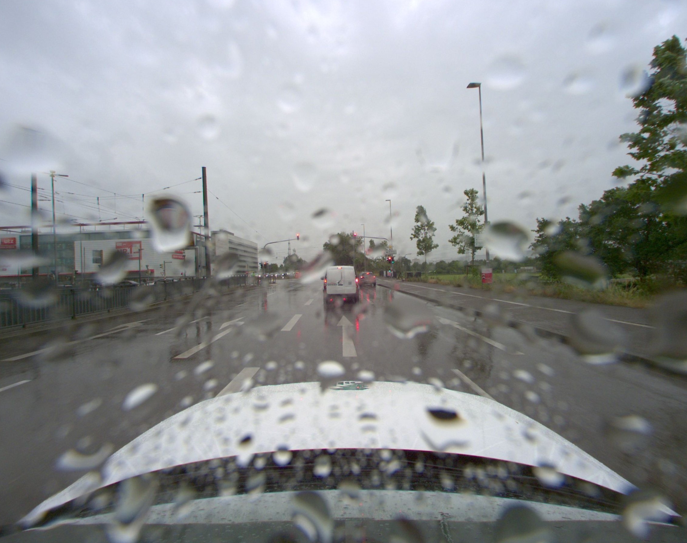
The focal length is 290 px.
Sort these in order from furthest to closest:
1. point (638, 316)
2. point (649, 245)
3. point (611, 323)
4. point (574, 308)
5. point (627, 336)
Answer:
point (649, 245), point (574, 308), point (638, 316), point (611, 323), point (627, 336)

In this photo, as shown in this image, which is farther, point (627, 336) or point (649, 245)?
point (649, 245)

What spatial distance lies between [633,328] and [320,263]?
1048cm

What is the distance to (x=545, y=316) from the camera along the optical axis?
26.7 feet

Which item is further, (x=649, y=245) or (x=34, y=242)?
(x=649, y=245)

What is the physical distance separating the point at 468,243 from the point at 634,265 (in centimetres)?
3113

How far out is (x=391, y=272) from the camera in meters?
39.7

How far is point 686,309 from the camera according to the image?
748 cm

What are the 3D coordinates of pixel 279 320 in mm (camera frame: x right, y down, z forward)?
(-2080, 1538, 9343)

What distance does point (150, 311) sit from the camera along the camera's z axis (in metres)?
11.9

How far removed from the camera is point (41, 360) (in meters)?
7.93

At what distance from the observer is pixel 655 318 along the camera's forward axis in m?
7.08

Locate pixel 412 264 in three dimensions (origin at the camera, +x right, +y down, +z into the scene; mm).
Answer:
(9147, -1006, 39291)

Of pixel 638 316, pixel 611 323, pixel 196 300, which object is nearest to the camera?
pixel 611 323

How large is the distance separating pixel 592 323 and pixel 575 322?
308 mm

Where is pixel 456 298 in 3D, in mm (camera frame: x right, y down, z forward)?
(5238, 1228, 13716)

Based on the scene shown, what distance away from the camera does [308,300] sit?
13627 millimetres

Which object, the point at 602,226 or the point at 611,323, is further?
the point at 602,226

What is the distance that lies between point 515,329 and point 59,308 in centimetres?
1277

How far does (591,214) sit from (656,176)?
4443 centimetres

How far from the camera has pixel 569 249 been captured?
51.2 meters

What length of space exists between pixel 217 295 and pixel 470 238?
696 inches

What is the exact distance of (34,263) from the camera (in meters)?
19.7
